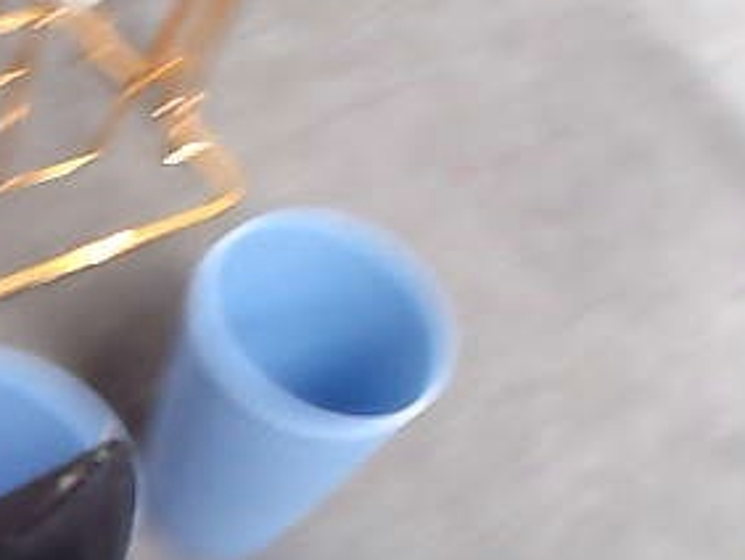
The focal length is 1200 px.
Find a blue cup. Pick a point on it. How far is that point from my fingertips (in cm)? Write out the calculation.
Where the fingertips would meet: at (539, 473), depth ≈ 13.3 cm
Blue cup: at (318, 336), depth ≈ 42.8 cm
Ahead = object depth - fingertip depth = 42.8 - 13.3 = 29.5 cm
Right of the fingertips ≈ -7.9 cm
Down from the fingertips ≈ 1.1 cm
Straight-line distance = √(ahead² + right² + down²) = √(29.5² + (-7.9)² + 1.1²) = 30.6 cm
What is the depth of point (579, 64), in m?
0.771
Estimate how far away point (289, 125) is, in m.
0.596
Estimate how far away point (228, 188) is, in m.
0.547
